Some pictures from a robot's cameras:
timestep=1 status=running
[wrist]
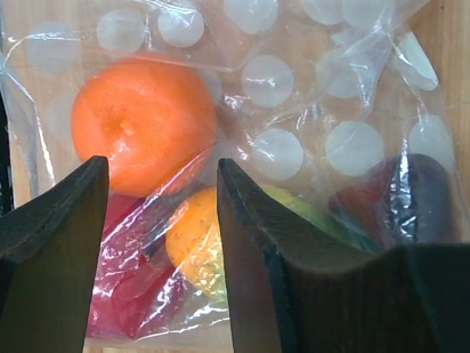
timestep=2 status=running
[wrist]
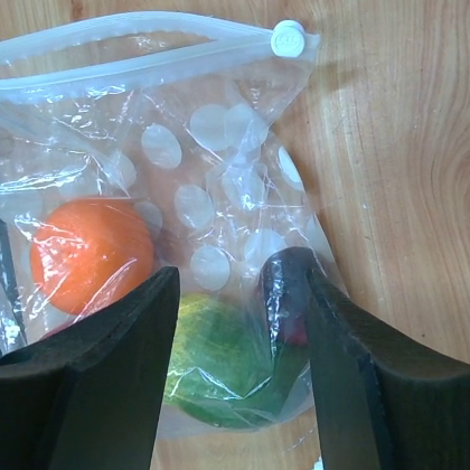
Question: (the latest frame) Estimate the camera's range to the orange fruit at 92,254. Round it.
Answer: about 25 cm

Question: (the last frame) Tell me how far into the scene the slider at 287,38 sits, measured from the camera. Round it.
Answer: about 20 cm

